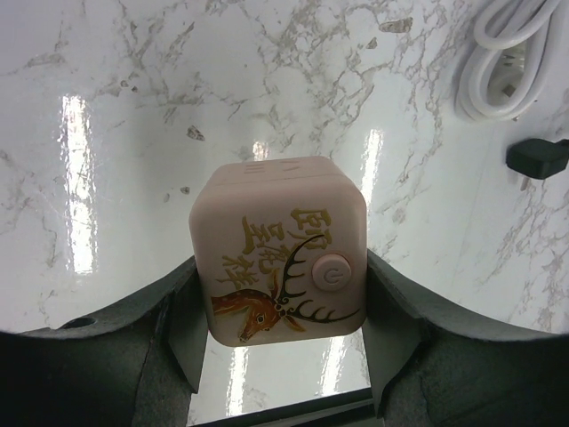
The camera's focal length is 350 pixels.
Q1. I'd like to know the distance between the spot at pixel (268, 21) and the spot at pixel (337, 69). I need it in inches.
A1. Close to 2 in.

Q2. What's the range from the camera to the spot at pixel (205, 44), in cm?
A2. I'd say 19 cm.

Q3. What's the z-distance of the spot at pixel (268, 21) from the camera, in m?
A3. Estimated at 0.20 m.

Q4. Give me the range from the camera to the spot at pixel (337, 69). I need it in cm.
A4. 22 cm from the camera.

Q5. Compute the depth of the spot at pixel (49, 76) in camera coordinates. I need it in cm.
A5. That's 17 cm.

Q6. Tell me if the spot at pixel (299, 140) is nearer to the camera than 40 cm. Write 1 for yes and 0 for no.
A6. 1

